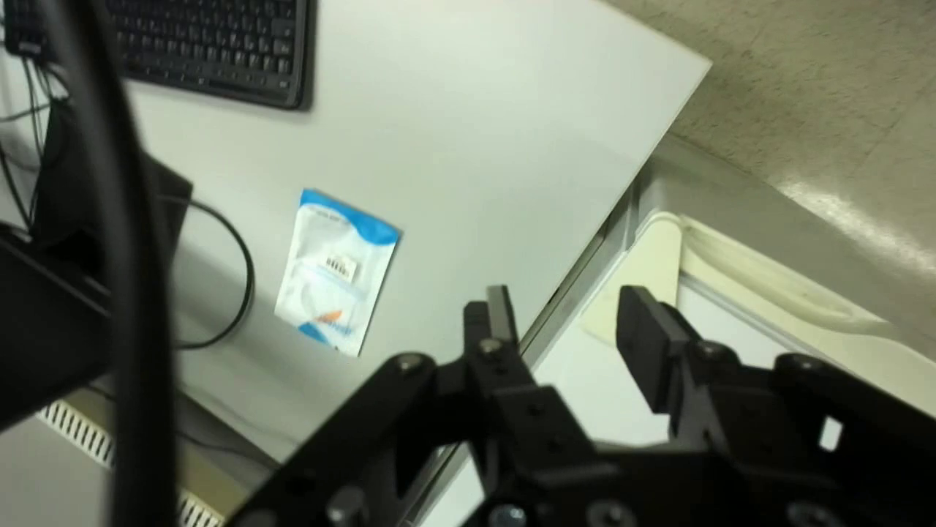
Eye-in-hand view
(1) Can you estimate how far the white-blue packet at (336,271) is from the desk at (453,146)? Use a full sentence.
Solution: The white-blue packet at (336,271) lies at a distance from the desk at (453,146) of about 18.6 cm.
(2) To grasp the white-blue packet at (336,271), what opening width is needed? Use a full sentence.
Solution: In reality, the white-blue packet at (336,271) is 10.8 cm wide.
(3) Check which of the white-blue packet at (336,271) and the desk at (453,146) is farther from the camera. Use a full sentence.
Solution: From the camera's viewpoint, the farther of the white-blue packet at (336,271) and the desk at (453,146) is the white-blue packet.
